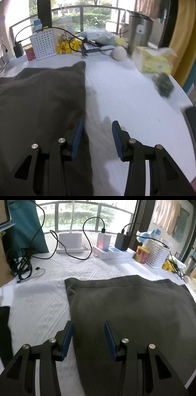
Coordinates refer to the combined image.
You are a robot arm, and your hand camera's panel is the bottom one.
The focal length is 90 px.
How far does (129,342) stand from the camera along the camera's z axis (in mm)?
75

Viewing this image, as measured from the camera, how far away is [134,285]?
21.6 cm

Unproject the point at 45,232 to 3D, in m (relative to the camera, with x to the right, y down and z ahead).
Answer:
(-0.873, -1.163, 1.137)

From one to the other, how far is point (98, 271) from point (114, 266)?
0.234 ft

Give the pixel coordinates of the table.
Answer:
(41, 305)

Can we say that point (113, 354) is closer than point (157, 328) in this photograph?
Yes

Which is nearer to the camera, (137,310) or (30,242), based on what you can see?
(137,310)

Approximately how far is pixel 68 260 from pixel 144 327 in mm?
255

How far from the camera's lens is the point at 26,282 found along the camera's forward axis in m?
0.158

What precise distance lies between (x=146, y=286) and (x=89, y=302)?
0.559ft

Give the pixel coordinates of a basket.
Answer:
[158, 254]

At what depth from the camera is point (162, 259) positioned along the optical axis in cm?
31.6

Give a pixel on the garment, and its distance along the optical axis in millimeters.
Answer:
(132, 314), 159 millimeters

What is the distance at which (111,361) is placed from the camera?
0.341ft

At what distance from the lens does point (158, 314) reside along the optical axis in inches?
6.65

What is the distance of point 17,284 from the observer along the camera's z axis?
144 mm

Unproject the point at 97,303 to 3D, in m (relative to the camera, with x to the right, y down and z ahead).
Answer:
(-0.001, 0.009, 0.162)

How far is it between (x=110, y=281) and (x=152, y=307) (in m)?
0.116

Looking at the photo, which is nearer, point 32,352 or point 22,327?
point 32,352

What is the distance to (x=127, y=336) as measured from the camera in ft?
0.431
